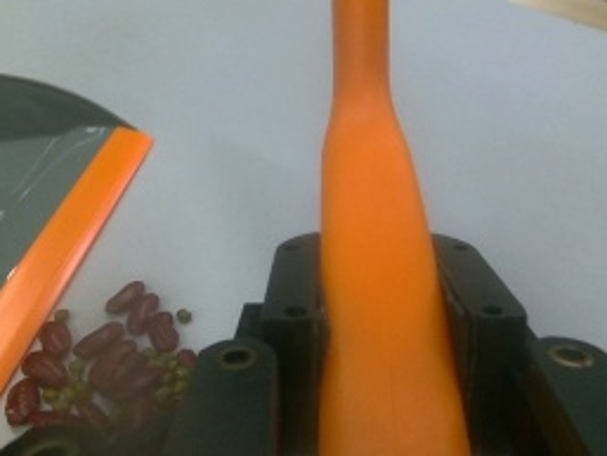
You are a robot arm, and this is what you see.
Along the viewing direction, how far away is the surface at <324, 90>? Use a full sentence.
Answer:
Looking through the camera, the surface at <324, 90> is about 0.268 metres away.
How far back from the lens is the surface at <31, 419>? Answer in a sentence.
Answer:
The distance from the camera to the surface at <31, 419> comes out to 0.148 metres.
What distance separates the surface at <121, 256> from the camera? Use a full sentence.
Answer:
From where the picture was taken, the surface at <121, 256> is about 0.192 metres away.
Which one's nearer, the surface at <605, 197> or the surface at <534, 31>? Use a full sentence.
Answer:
Weighing the surface at <605, 197> against the surface at <534, 31> for camera distance, the nearer is the surface at <605, 197>.
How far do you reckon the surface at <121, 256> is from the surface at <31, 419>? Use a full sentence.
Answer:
Measured in 3D, the distance from the surface at <121, 256> to the surface at <31, 419> is 0.064 metres.
